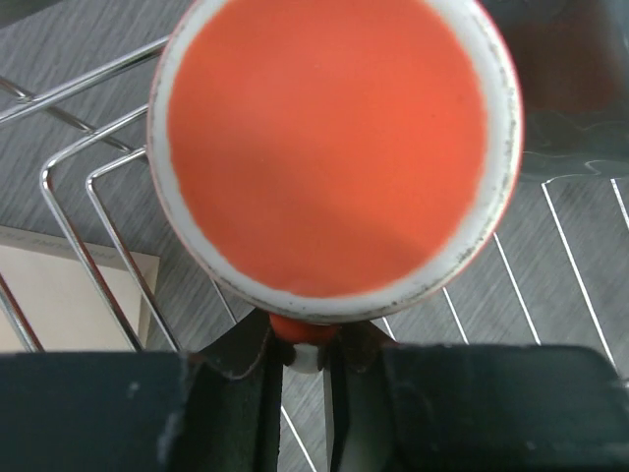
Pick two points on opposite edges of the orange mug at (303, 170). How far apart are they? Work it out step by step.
Actual size ≈ 7.9 cm
Opposite edges: (151, 170), (518, 170)
Size in pixels = 518 - 151 = 367 px
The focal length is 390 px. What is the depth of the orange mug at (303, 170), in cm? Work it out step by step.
Distance = focal length × actual size / size in pixels = 390 × 7.9 / 367 = 8.4 cm
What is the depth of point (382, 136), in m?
0.081
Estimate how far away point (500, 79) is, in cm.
7.9
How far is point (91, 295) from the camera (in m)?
0.171
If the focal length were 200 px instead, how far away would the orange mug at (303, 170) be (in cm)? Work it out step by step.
Distance = focal length × actual size / size in pixels = 200 × 7.9 / 367 = 4.3 cm
